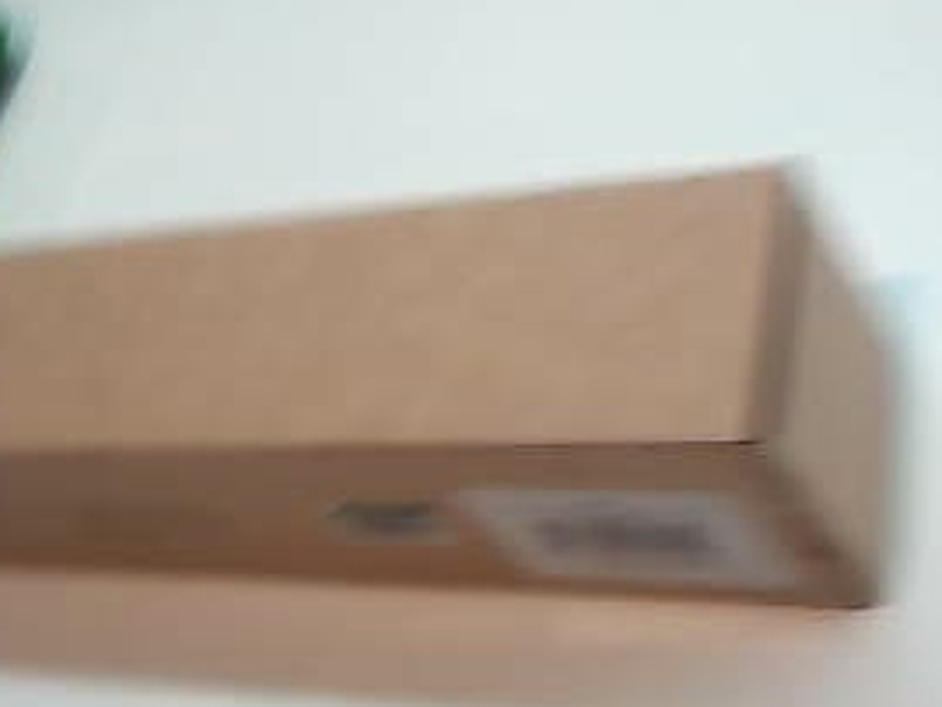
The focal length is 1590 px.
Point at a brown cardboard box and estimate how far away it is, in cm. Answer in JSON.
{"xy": [604, 390], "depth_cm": 30.1}
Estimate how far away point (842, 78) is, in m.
0.412
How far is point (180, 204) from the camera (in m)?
0.515
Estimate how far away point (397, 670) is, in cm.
36.8
